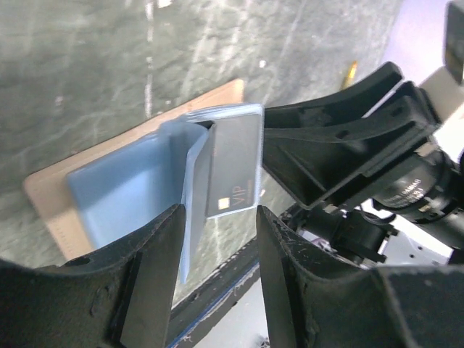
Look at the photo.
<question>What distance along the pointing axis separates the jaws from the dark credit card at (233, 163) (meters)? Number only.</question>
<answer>0.054</answer>
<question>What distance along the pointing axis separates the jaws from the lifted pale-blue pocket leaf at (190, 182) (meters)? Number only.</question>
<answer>0.012</answer>
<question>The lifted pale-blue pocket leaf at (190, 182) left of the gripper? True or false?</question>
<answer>true</answer>
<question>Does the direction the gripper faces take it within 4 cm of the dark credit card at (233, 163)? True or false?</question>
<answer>true</answer>
